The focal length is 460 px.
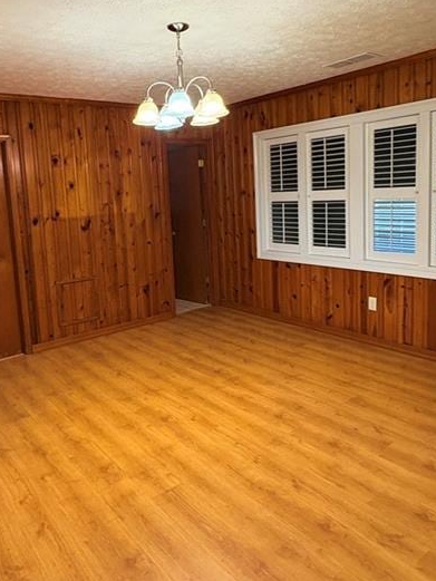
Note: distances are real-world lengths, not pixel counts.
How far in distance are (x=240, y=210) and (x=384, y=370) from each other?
98.7 inches

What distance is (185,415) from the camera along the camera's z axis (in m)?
3.24

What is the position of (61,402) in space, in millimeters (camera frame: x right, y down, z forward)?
(-1177, 829, 3460)

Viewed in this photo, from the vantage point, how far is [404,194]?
394 cm

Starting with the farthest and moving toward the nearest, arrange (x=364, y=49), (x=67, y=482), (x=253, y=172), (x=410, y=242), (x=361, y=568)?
(x=253, y=172), (x=410, y=242), (x=364, y=49), (x=67, y=482), (x=361, y=568)

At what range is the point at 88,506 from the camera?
2.34 metres

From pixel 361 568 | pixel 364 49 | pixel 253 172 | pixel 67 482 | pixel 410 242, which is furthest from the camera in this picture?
pixel 253 172

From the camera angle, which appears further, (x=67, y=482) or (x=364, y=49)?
(x=364, y=49)

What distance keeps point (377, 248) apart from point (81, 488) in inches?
123

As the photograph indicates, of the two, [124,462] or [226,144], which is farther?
[226,144]

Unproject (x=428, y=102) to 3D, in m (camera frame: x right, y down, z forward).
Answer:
(1.65, -1.49, 3.63)

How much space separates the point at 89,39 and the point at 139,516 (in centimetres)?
270

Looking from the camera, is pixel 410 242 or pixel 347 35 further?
pixel 410 242

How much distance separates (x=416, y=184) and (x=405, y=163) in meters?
0.21

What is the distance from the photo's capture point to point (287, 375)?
385 centimetres

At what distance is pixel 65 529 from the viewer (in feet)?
7.20

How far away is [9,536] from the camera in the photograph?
2.14m

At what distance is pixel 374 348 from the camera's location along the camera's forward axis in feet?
14.4

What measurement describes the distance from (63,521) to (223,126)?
448cm

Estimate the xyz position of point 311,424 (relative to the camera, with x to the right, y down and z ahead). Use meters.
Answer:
(0.59, 0.84, 3.08)

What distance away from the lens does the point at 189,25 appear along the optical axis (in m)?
2.55

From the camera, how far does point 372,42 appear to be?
317cm

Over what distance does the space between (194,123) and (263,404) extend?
6.48 ft
